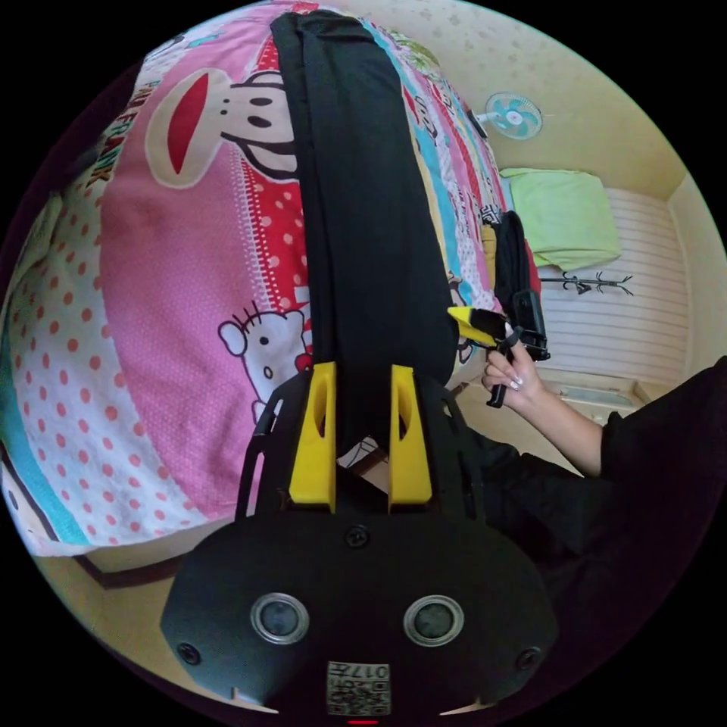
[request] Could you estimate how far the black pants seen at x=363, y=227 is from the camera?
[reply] 0.144 m
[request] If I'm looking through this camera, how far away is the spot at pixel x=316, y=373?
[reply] 0.110 m
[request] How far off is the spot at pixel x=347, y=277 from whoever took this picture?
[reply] 0.143 m
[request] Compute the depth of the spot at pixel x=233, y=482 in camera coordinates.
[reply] 0.104 m
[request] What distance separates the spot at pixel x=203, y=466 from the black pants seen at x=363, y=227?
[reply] 0.193 m
